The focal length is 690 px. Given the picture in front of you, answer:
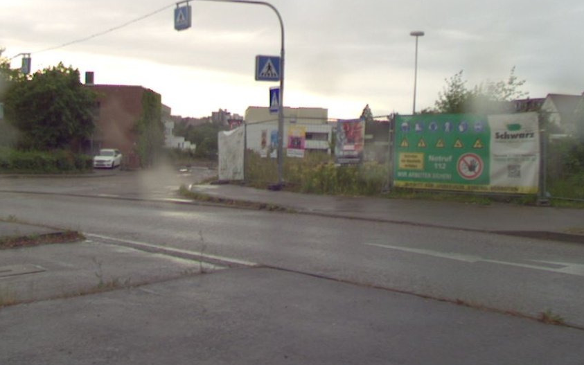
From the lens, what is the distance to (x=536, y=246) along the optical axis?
9879mm

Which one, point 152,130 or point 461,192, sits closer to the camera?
point 461,192

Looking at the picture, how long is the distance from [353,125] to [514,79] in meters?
4.01

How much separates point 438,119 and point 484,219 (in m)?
4.12

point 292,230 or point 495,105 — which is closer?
point 292,230

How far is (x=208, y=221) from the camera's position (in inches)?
509

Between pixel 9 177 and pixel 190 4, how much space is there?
17.5 metres

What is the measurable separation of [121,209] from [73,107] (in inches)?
1075

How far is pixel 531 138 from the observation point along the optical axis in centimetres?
1521

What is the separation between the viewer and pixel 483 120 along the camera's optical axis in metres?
15.8

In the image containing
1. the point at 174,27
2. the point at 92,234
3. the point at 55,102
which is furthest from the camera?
the point at 55,102

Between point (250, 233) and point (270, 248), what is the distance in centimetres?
162

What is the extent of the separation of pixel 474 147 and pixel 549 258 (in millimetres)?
7300

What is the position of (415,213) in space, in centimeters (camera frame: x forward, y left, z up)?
(1422, -245, -59)

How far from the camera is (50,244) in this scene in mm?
10045

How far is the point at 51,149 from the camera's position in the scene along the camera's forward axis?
41.6m

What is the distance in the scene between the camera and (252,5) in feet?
71.1

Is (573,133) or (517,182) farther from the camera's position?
(573,133)

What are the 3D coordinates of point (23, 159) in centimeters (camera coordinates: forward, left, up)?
(3700, 1484, 119)

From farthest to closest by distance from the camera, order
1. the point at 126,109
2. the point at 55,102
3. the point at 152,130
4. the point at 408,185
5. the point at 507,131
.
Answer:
1. the point at 152,130
2. the point at 126,109
3. the point at 55,102
4. the point at 408,185
5. the point at 507,131

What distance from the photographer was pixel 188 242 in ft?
34.0

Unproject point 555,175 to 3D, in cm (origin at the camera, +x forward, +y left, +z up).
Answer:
(1726, -628, 19)

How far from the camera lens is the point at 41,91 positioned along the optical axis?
4019cm
